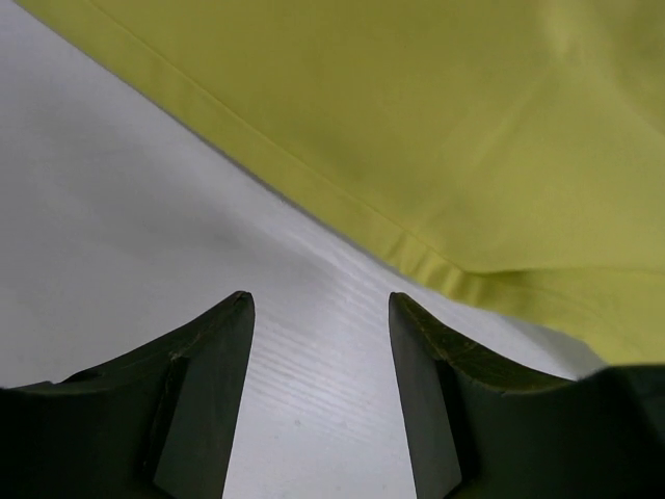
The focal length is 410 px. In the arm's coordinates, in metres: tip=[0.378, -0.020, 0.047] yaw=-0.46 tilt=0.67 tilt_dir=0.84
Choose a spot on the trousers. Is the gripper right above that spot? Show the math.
Trousers: at (436, 125)
Going straight down, the gripper lands at: (306, 273)
Error right in the image ≈ 0.049 m
Error up in the image ≈ 0.062 m
Image right, in the arm's axes = (cos(yaw), sin(yaw)) = (cos(-0.46), sin(-0.46)) = (0.896, -0.444)
Image up, in the arm's axes = (-sin(yaw), cos(yaw)) = (0.444, 0.896)
Move = error right × image right + error up × image up = 0.049 × (0.896, -0.444) + 0.062 × (0.444, 0.896) = (0.071, 0.034) m
Goal = tip + move = (0.378, -0.020) + (0.071, 0.034) = (0.449, 0.014) m
Length of the move = √(0.071² + 0.034²) = 0.079 m
Lined up (within 0.02 m)? 0.079 ≥ 0.02, so no
